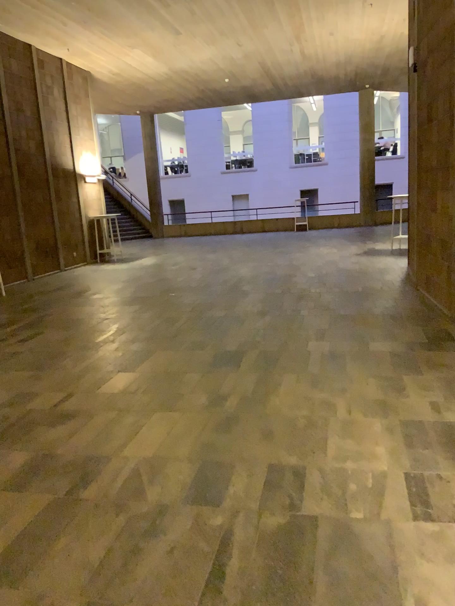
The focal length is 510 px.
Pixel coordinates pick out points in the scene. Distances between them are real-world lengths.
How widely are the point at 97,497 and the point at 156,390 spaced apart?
1403 millimetres

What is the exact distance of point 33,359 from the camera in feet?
15.7

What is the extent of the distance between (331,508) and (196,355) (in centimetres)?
256

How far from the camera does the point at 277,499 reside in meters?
2.36

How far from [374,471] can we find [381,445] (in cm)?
28

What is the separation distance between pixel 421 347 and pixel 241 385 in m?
1.67

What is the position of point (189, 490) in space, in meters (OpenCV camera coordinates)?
(-0.18, 0.95, 2.49)

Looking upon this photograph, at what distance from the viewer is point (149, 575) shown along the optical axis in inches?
76.4

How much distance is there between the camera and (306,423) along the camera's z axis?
10.2ft

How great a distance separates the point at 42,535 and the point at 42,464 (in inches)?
26.1

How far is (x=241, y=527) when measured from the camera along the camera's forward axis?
218cm

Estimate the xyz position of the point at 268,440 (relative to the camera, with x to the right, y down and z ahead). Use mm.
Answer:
(240, 838, 2938)

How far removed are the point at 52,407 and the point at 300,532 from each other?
2.20 meters

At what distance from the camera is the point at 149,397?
12.2 feet

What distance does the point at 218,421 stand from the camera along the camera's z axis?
324 centimetres

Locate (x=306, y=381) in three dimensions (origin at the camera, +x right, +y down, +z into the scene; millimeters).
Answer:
(602, 645, 3836)

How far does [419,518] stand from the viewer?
7.09ft

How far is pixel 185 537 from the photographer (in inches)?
84.5
